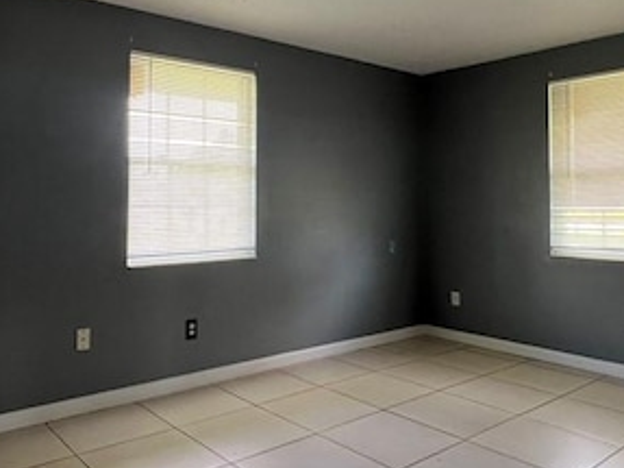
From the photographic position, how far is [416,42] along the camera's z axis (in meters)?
3.97

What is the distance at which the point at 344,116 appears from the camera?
14.4 feet

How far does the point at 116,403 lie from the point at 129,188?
49.6 inches

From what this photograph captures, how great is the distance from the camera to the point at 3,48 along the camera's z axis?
2.68 metres

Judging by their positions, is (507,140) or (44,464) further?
(507,140)

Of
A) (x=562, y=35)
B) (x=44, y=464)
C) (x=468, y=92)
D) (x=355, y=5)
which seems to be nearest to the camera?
(x=44, y=464)

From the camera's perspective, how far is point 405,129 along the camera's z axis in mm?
4884

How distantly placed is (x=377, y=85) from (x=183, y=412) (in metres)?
3.00

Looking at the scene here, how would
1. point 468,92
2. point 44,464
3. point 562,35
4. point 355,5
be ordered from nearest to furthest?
1. point 44,464
2. point 355,5
3. point 562,35
4. point 468,92

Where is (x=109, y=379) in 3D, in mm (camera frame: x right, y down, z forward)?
(-1192, 826, 3186)

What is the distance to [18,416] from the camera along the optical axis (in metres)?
2.85

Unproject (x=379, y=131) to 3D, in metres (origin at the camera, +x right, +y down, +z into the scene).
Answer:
(0.56, -0.91, 4.66)

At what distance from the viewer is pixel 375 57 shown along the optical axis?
4.38 meters

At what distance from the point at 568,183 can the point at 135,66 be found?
321 centimetres

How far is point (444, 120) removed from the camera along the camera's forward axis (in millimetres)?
4856

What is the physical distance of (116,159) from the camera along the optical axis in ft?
10.2

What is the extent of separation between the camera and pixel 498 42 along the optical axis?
13.1ft

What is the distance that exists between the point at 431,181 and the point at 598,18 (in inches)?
74.4

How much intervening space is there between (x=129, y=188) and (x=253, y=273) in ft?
3.58

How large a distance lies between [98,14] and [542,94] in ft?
10.7

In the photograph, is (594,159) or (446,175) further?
(446,175)

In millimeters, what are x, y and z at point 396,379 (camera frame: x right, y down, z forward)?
(546, 947, 3832)
